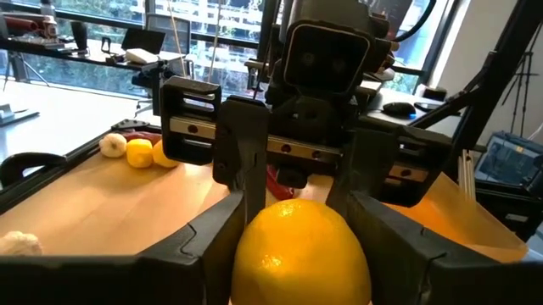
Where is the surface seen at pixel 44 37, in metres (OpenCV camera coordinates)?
(-1.536, -0.788, 1.820)

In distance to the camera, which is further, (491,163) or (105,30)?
(105,30)

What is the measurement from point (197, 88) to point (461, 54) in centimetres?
314.9

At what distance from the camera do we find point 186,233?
0.230 ft

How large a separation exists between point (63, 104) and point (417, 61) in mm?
3882

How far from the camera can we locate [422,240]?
66 mm

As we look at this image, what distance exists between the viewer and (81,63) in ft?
10.154

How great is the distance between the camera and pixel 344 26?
14.6cm

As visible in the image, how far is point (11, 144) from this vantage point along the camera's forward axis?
2.092 m

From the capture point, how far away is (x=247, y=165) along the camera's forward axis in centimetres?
14.2

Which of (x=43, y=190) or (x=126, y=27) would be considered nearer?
(x=43, y=190)

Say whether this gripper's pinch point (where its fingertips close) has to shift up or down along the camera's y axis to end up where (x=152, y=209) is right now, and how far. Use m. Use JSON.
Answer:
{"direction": "down", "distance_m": 0.063}

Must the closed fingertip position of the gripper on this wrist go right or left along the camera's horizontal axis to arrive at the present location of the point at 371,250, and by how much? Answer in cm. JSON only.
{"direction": "right", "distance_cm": 1.9}

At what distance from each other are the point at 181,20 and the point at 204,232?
133.57 inches

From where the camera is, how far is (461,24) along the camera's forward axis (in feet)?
8.096

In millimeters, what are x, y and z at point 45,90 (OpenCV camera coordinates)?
(-2690, -766, 3196)

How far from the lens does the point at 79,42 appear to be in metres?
1.846

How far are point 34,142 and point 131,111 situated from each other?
100.4 cm

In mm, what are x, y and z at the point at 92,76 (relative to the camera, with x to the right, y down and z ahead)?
(-2107, -911, 3149)

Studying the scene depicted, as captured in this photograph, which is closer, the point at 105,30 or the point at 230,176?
the point at 230,176

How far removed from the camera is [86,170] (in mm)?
477

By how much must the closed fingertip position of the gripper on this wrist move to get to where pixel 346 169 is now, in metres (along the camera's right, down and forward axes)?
(0.031, -0.011, 0.046)

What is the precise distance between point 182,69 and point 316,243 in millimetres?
2639

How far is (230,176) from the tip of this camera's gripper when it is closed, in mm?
72

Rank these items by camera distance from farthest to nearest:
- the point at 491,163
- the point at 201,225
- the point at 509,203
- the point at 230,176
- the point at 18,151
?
1. the point at 491,163
2. the point at 18,151
3. the point at 509,203
4. the point at 230,176
5. the point at 201,225

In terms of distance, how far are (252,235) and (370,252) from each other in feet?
0.119

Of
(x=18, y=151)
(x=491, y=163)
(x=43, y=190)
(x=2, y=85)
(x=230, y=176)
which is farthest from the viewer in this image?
(x=2, y=85)
